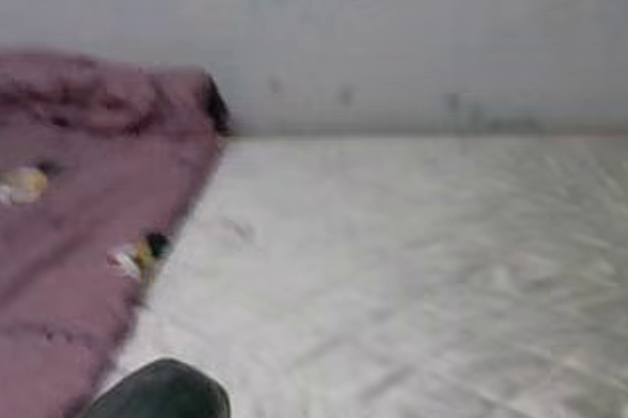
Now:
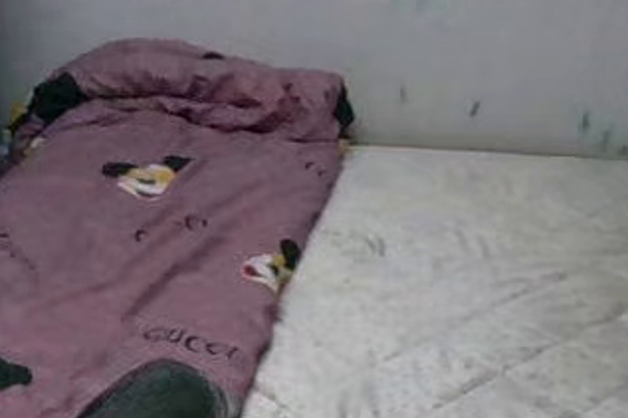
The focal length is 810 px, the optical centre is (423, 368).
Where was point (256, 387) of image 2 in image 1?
[114, 368]
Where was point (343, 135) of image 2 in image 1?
[219, 130]
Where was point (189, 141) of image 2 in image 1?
[61, 145]
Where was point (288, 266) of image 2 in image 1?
[153, 256]
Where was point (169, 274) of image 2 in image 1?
[33, 272]
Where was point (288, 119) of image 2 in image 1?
[159, 118]
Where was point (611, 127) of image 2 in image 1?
[480, 105]
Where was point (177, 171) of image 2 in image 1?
[49, 175]
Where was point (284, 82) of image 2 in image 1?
[153, 81]
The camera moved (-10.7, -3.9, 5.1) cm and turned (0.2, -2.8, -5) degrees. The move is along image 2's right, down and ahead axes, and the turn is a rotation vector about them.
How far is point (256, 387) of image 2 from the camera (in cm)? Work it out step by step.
Match in image 1: (114, 368)
Lens distortion: small
With the camera's turn undone = (114, 368) rotated by (-0.2, 2.8, 5) degrees = (160, 346)
Disparity in x = 160 - 256 = -96 px
Pixels from centre = 160 - 423 = -263 px
Depth = (focal length · move right - pixels from centre · move ahead) / disparity = (810 · (-10.7) - (-263) · 5.1) / (-96) = (-8667 - (-1341.3)) / (-96) = -7325.7 / (-96) = 76.3 cm
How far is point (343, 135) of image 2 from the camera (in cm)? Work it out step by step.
Match in image 1: (219, 130)
Lens distortion: small
With the camera's turn undone = (219, 130) rotated by (-0.2, 2.8, 5) degrees = (282, 121)
Disparity in x = 282 - 343 = -61 px
Pixels from centre = 282 - 423 = -141 px
Depth = (focal length · move right - pixels from centre · move ahead) / disparity = (810 · (-10.7) - (-141) · 5.1) / (-61) = (-8667 - (-719.1)) / (-61) = -7947.9 / (-61) = 130.3 cm
